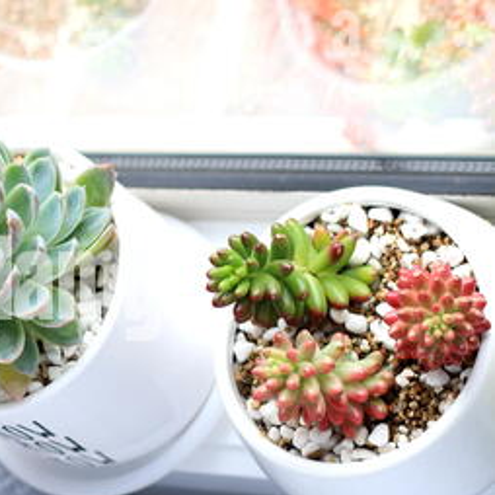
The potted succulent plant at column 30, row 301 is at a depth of 0.469 m.
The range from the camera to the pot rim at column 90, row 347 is 0.483 m.
